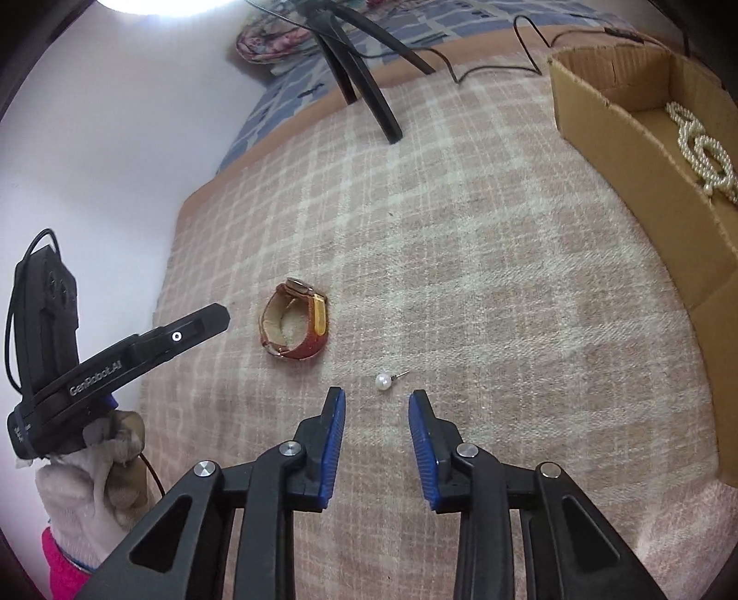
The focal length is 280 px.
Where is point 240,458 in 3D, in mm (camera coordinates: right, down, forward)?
(-112, 117, 203)

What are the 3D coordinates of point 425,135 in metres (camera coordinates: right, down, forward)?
(0.046, -0.157, 0.200)

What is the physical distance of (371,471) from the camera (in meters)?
0.145

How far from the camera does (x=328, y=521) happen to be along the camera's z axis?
0.484 ft

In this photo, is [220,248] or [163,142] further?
[163,142]

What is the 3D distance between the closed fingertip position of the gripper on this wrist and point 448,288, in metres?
0.073

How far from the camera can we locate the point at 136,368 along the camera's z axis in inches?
4.19

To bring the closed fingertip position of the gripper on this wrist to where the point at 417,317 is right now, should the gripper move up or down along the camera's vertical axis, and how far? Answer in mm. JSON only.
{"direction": "up", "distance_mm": 38}

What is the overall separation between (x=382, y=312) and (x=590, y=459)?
0.143 metres

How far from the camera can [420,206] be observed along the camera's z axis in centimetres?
18.1

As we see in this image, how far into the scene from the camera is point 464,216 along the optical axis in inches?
6.34

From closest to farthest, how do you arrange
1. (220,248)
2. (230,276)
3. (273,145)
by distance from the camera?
(230,276)
(220,248)
(273,145)

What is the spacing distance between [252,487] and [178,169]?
0.709 m

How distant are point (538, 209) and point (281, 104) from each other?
654 millimetres

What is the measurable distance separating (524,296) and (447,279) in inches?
1.76

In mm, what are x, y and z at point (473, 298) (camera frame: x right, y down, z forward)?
(55, -12, 144)

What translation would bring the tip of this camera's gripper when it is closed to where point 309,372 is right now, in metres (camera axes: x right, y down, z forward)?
(-0.043, -0.001, 0.059)

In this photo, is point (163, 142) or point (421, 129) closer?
point (421, 129)

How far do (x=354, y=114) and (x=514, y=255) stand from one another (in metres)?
0.264

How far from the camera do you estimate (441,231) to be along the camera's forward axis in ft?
0.548

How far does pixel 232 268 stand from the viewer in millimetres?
288

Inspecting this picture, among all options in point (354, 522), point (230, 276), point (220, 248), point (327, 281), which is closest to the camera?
point (354, 522)

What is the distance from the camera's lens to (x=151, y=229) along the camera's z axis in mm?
427

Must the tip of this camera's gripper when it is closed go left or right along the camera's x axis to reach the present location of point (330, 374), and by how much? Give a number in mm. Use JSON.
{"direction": "left", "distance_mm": 27}

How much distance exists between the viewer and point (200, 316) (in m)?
0.154

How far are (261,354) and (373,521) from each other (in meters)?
0.154
